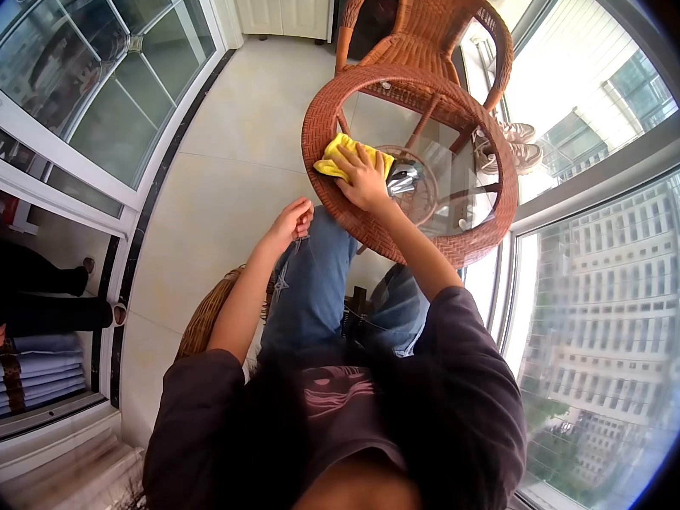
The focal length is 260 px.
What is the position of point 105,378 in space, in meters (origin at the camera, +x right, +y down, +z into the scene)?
(-1.074, 0.594, 0.754)

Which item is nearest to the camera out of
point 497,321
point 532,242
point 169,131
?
point 497,321

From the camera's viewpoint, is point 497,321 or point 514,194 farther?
point 497,321

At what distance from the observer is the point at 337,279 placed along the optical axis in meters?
0.531

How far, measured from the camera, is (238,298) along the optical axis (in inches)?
14.17

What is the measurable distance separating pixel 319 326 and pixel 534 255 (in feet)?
2.617

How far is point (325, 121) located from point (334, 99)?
6.9 centimetres

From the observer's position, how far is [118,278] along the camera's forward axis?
0.864 m

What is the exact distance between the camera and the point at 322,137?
514 mm

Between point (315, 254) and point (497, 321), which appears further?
point (497, 321)

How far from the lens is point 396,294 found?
558mm

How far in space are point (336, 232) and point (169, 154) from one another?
40.45 inches

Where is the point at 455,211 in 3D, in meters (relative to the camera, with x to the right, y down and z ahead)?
(0.401, -0.147, 0.841)

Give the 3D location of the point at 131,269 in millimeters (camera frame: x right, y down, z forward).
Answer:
(-936, 72, 913)

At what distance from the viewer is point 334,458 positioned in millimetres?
138

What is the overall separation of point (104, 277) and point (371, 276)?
4.367 ft

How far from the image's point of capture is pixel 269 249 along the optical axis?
426 mm

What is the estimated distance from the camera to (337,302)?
21.12 inches

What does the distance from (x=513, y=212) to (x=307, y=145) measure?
519mm

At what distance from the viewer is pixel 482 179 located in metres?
0.775

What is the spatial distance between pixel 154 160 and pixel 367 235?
3.571ft

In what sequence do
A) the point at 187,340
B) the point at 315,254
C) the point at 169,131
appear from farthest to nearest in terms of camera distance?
1. the point at 169,131
2. the point at 315,254
3. the point at 187,340

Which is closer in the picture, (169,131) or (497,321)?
(497,321)
